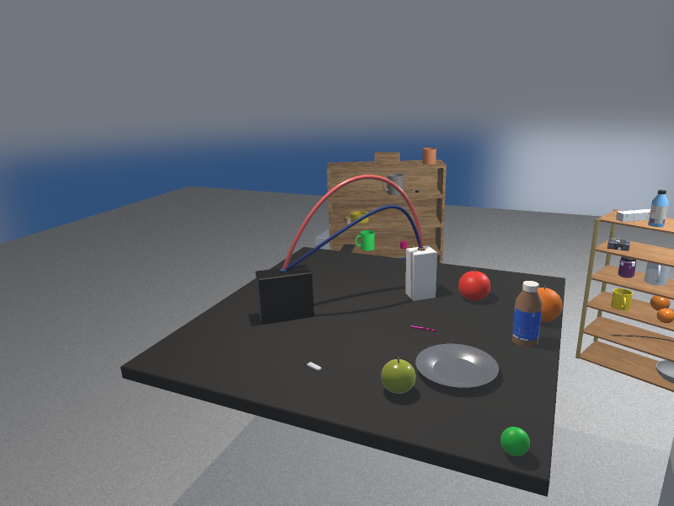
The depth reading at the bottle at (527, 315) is 1.04 m.
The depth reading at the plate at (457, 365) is 1.00 m.
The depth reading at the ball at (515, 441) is 0.75 m.
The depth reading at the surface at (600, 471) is 1.84 m.
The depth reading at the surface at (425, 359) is 1.01 m.
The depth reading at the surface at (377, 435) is 0.82 m.
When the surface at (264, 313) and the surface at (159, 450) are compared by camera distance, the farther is the surface at (159, 450).
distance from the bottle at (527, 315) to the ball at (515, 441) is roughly 0.35 m
